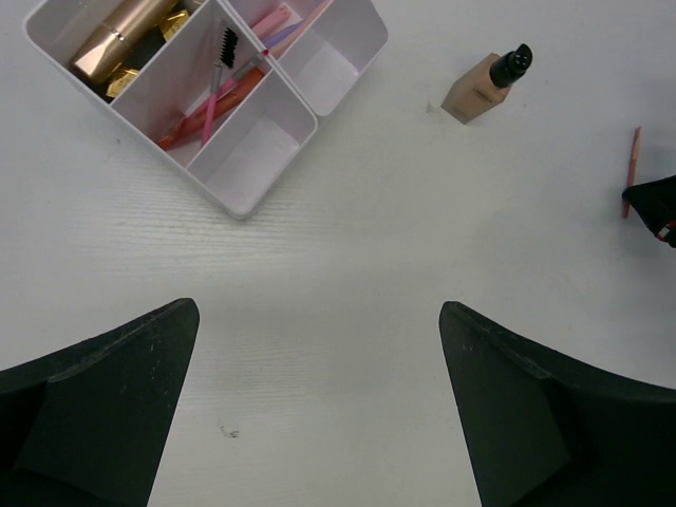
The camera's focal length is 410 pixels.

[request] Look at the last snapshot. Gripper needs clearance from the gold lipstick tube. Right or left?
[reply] right
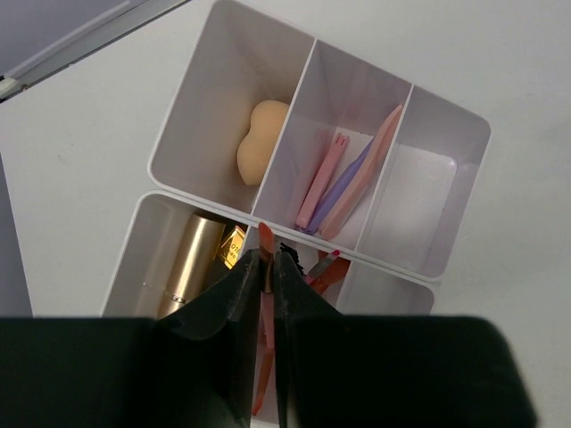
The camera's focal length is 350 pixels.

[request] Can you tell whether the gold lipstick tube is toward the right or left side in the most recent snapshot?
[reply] left
